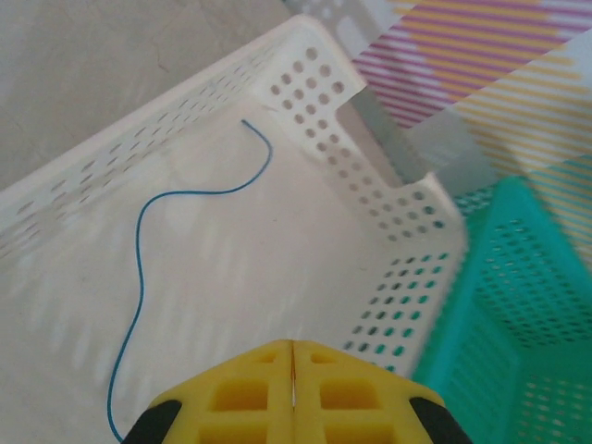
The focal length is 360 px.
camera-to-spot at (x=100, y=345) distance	20.2cm.
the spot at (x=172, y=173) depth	24.6cm.
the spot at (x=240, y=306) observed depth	25.4cm.
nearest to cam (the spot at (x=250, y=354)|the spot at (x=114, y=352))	The spot at (x=250, y=354).
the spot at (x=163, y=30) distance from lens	27.3cm.
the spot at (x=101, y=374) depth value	19.9cm.
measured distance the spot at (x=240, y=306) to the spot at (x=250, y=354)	17.7cm.
